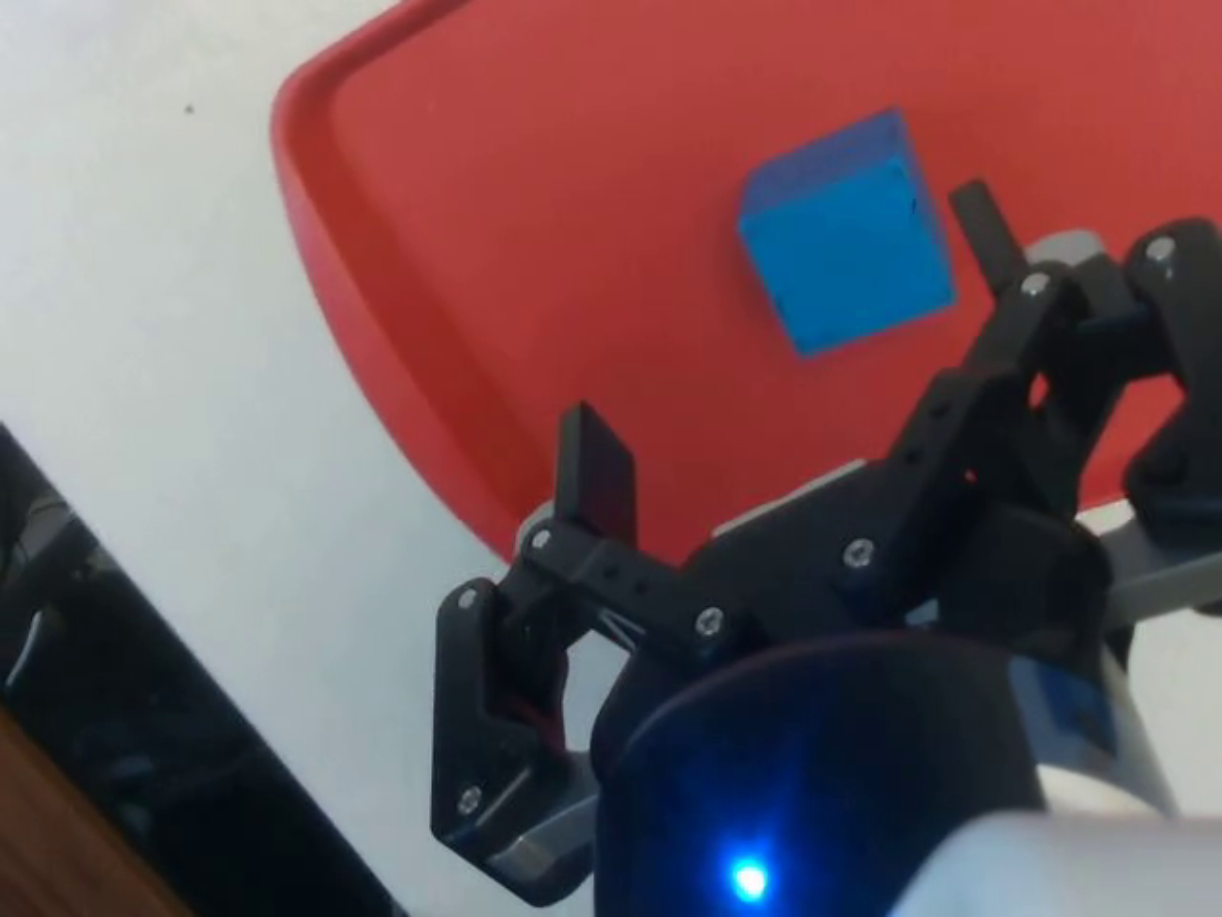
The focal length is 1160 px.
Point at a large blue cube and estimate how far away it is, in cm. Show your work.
Position in the image: (842, 234)
Edges: (809, 145), (878, 329)
Apparent size = sqrt((878 - 809)**2 + (329 - 145)**2) = 197 px
True size ~ 6.2 cm
Depth = focal length * true size / apparent size = 1160 * 6.2 / 197 = 36.5 cm
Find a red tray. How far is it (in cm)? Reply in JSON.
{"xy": [510, 176], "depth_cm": 39.2}
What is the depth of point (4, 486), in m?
1.329
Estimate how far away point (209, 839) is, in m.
1.723
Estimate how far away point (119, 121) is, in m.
0.409
